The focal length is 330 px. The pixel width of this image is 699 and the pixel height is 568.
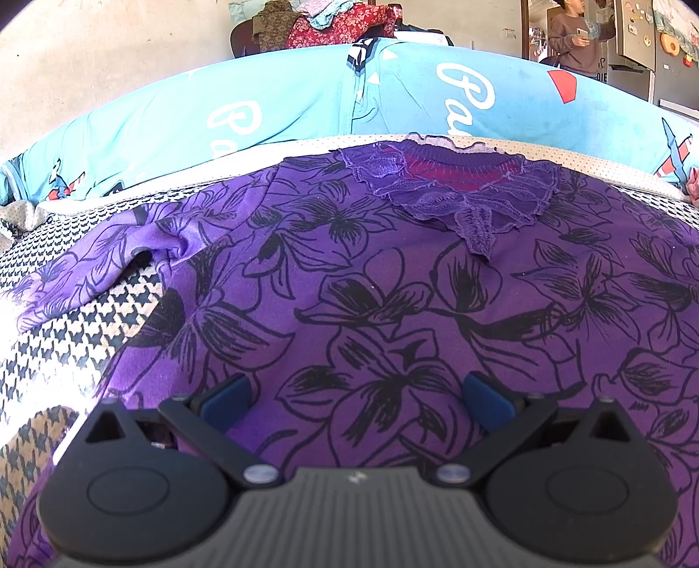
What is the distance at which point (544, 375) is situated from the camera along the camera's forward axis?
5.53 inches

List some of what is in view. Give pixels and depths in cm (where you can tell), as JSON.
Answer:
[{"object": "blue printed blanket", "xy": [284, 101], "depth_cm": 37.3}, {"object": "houndstooth seat cover", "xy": [66, 350]}, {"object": "purple garment", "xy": [393, 306], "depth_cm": 18.6}]

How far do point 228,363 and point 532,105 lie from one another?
19.62 inches

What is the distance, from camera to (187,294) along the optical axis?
0.192m

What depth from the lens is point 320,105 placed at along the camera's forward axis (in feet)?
1.240

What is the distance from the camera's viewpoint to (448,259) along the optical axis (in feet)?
0.706

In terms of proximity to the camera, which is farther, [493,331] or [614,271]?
[614,271]

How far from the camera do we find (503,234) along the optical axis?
0.777 ft

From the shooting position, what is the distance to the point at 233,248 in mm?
231

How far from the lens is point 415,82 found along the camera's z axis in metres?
0.364

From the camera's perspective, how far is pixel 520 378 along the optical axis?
141 millimetres

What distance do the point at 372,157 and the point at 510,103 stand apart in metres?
0.242

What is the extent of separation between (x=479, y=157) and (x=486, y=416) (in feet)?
1.062

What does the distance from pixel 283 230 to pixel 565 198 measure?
0.940 ft

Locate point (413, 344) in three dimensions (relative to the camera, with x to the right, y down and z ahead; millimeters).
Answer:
(28, 22, 163)

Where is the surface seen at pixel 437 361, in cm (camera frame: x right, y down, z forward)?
(3.9, 2.9, 15.4)

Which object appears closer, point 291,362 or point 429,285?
point 291,362

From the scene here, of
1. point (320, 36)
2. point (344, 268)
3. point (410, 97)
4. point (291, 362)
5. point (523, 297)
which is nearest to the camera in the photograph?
point (291, 362)
